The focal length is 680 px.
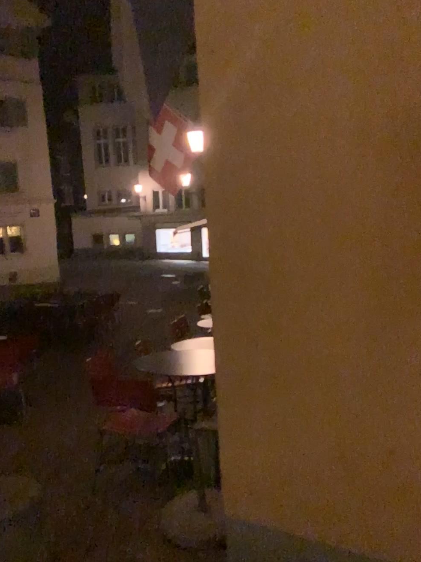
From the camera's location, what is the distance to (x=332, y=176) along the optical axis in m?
2.37

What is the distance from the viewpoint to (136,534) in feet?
11.8

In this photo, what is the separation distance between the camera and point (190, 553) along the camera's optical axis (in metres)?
3.28

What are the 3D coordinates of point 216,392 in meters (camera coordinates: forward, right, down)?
(2.81, 0.03, 0.46)

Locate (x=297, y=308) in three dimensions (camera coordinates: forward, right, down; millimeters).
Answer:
(2513, 318, 103)

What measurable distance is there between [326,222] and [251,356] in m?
0.61

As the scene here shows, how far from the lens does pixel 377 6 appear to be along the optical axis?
2.20 metres

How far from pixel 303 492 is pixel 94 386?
67.1 inches

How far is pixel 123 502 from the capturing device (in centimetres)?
411

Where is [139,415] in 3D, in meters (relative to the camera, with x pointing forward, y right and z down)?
(3.94, -0.42, 0.78)

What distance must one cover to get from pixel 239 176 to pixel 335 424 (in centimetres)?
98

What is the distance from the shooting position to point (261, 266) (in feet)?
8.43

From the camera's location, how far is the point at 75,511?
3968mm

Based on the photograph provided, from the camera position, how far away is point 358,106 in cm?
228

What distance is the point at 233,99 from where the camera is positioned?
2.54 meters
